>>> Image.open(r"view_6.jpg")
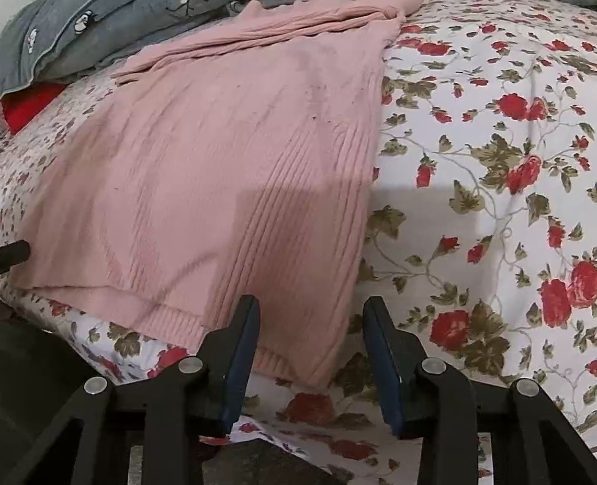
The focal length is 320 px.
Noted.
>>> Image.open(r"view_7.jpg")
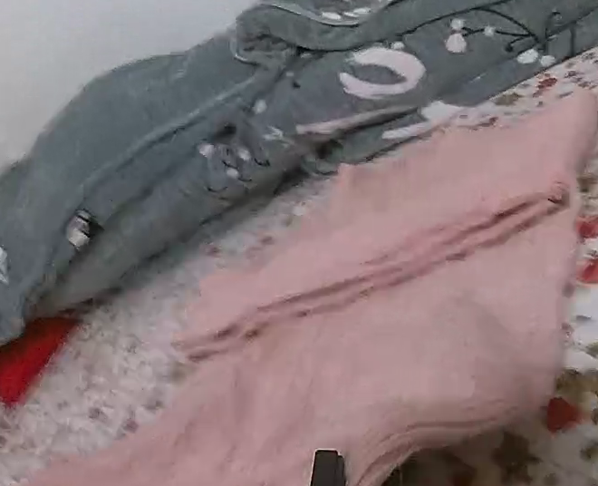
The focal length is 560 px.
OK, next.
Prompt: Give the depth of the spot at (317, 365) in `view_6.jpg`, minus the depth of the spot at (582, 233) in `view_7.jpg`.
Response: -17.7 cm

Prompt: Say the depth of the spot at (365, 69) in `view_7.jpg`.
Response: 62.8 cm

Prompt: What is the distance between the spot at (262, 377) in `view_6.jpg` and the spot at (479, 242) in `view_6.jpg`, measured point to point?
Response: 10.5 cm

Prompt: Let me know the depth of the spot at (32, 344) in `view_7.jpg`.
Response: 101.5 cm

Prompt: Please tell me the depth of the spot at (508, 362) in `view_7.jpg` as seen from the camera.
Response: 24.4 cm

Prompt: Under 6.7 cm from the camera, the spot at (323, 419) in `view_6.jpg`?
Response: nope

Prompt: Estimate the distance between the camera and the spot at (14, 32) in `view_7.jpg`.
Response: 115.1 cm

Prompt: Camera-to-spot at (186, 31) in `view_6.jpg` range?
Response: 57.8 cm

